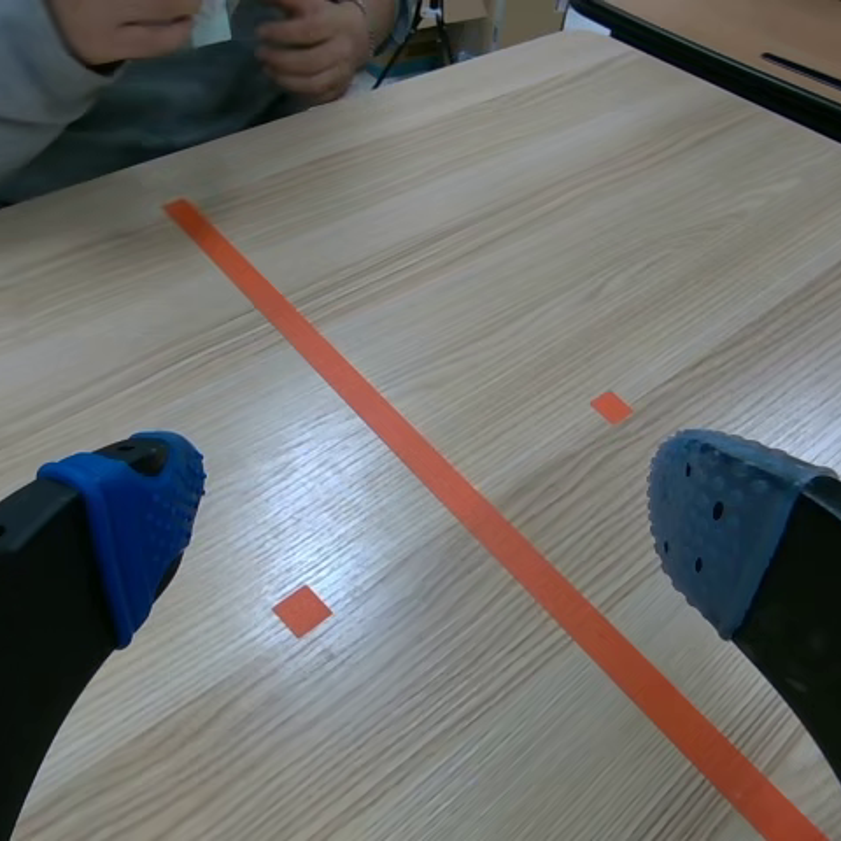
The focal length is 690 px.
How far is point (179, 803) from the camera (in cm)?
26.7
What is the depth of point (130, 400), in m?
0.39
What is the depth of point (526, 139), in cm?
57.0
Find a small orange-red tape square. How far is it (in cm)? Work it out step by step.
Pixel: (302, 612)
Edge pixels: (286, 624), (318, 598)
Size in pixels = sqrt((318 - 286)^2 + (624 - 598)^2) = 41 px
Actual size: about 1.9 cm
Depth = focal length * actual size / size in pixels = 690 * 1.9 / 41 = 32.0 cm
